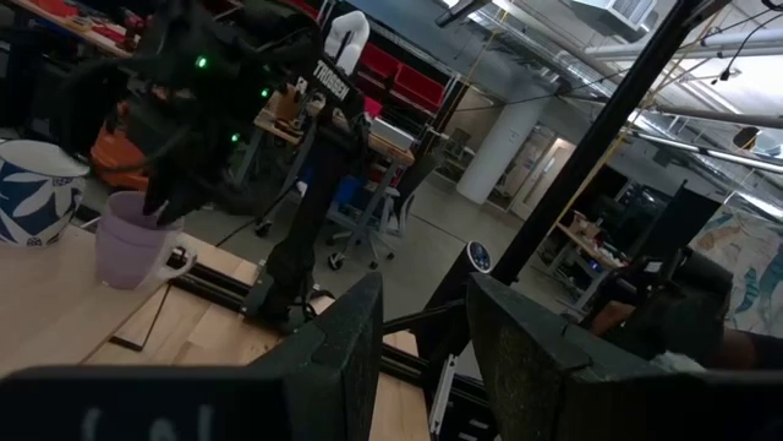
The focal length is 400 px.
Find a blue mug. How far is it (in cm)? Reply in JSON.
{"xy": [42, 175], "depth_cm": 43.2}
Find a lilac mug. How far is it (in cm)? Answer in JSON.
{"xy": [137, 244], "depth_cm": 46.6}
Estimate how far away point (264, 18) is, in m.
0.404
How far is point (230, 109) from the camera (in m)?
0.401
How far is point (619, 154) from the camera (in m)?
5.315
